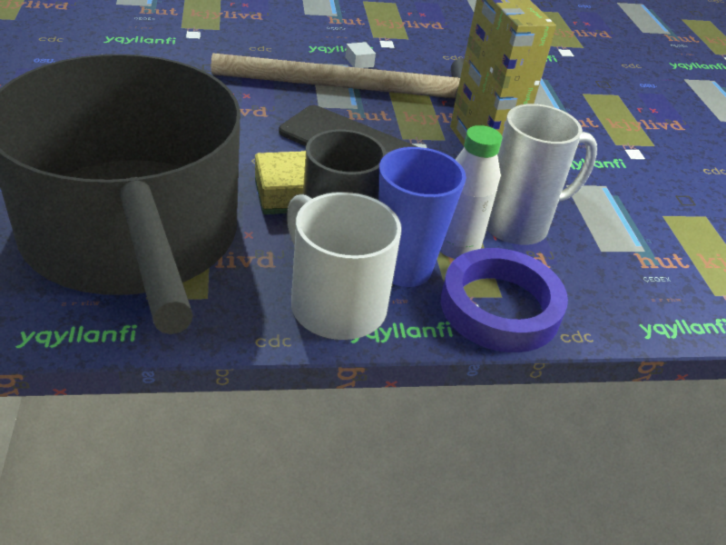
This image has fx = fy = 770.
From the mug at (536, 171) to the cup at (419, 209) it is 13.8 cm.
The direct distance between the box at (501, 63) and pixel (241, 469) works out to 100.1 cm.
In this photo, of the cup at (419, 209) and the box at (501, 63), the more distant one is the box.
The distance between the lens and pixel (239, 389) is 60.4 cm.
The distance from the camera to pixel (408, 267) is 65.7 cm.
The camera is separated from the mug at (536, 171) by 68.2 cm.
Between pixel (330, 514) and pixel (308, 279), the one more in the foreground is pixel (308, 279).
